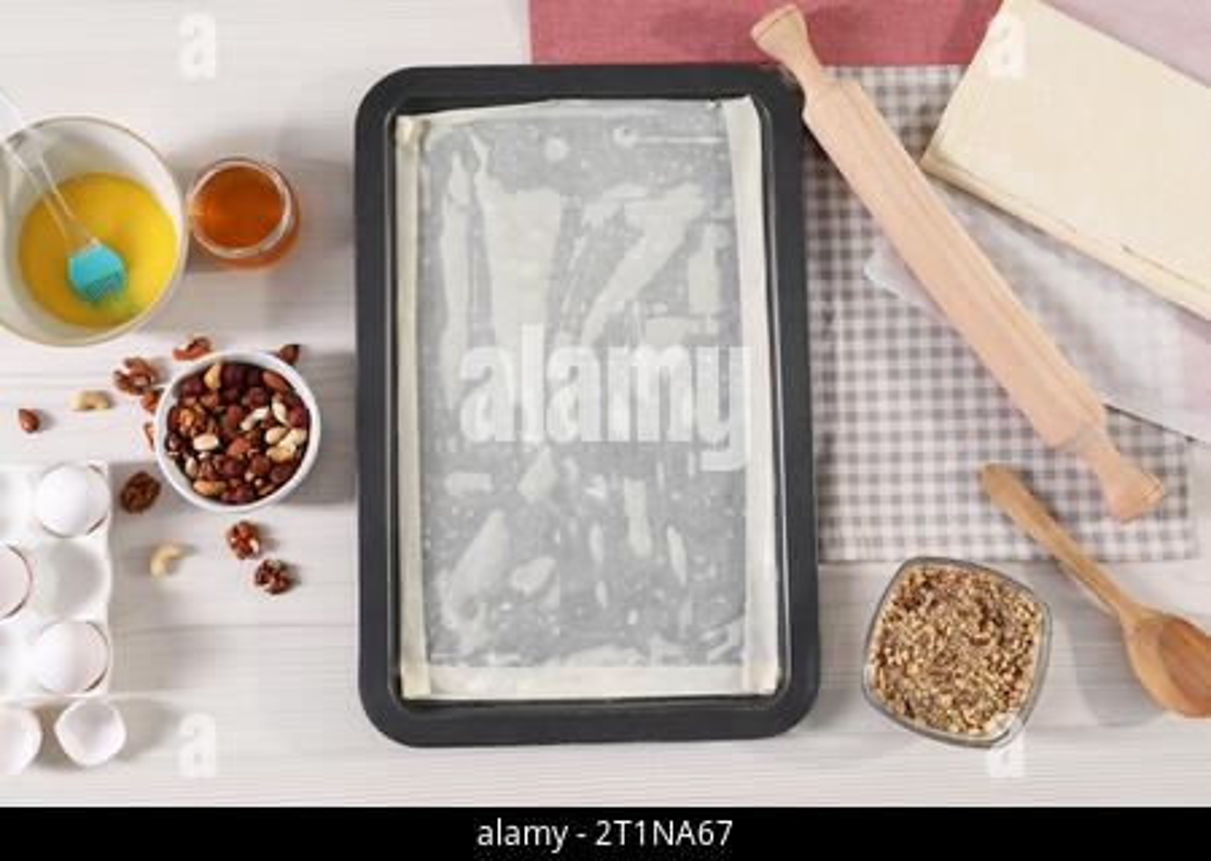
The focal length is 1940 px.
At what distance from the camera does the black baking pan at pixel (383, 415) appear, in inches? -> 45.5
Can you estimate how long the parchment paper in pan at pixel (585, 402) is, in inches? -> 14.0
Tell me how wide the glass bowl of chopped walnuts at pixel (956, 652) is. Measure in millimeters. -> 113
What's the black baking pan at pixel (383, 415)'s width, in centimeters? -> 26.8
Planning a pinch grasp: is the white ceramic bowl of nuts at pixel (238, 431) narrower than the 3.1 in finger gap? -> nope
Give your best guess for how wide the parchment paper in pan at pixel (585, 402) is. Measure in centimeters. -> 22.2
